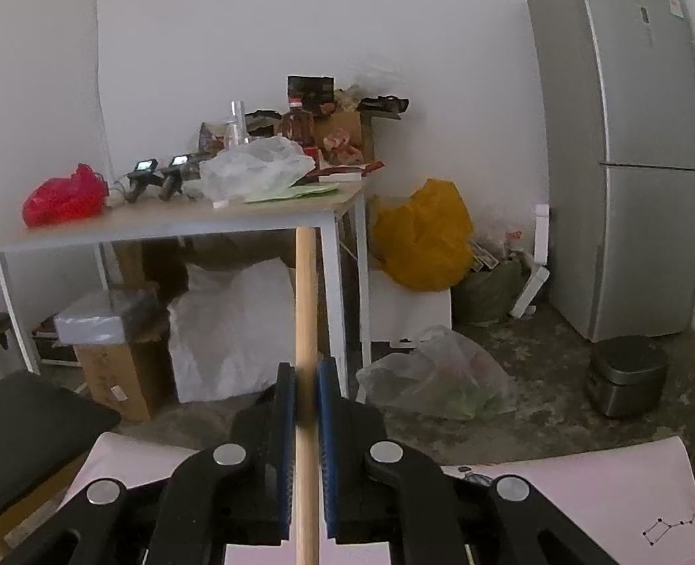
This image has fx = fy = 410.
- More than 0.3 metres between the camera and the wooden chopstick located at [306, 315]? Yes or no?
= No.
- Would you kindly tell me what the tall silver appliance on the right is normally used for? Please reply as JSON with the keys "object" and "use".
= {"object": "refrigerator", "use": "keeping food and drinks cold"}
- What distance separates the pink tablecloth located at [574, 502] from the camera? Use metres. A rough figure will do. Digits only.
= 0.3
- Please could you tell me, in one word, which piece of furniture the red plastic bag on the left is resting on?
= Table
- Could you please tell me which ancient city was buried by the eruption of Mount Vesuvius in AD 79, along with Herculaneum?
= Pompeii
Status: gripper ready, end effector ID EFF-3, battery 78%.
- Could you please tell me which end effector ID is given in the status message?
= The end effector ID given is EFF-3.
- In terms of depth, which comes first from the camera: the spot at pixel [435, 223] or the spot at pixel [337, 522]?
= spot at pixel [337, 522]
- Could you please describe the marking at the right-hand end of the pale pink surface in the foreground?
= It is a dark drawing of dots joined by lines, resembling a constellation.
